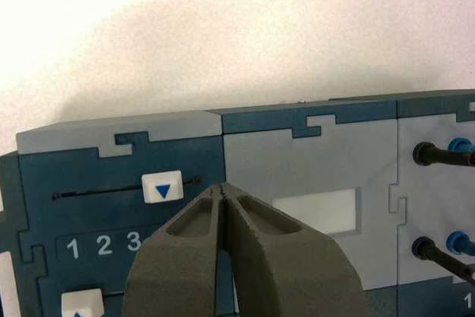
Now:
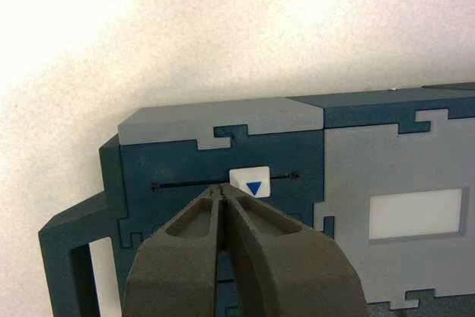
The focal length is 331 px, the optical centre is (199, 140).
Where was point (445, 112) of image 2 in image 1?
[333, 117]
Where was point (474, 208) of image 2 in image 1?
[367, 206]
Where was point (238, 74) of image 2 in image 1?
[159, 89]
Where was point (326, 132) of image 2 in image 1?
[225, 137]
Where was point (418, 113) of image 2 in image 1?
[309, 119]
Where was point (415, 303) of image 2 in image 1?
hidden
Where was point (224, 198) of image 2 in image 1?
on the gripper
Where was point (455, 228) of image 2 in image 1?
[353, 226]
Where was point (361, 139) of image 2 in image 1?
[259, 143]
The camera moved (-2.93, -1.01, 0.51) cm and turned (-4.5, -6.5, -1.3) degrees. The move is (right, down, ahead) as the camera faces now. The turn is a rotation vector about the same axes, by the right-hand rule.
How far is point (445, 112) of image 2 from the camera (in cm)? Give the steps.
Same point in image 1: (333, 117)
Lens distortion: small
Corrected for the turn = (333, 117) rotated by (4.5, 6.5, 1.3) degrees = (381, 92)
Parallax in x = 381 - 445 = -64 px
Pixels from centre = 381 - 199 = 182 px
Depth = (focal length * move right - pixels from centre * move ahead) / parallax = (331 * (-2.93) - 182 * 0.51) / (-64) = (-969.83 - 92.82) / (-64) = -1062.65 / (-64) = 16.6 cm
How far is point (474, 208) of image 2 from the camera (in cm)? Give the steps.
Same point in image 1: (367, 206)
Lens distortion: small
Corrected for the turn = (367, 206) rotated by (4.5, 6.5, 1.3) degrees = (413, 187)
Parallax in x = 413 - 474 = -61 px
Pixels from centre = 413 - 199 = 214 px
Depth = (focal length * move right - pixels from centre * move ahead) / parallax = (331 * (-2.93) - 214 * 0.51) / (-61) = (-969.83 - 109.14) / (-61) = -1078.97 / (-61) = 17.7 cm
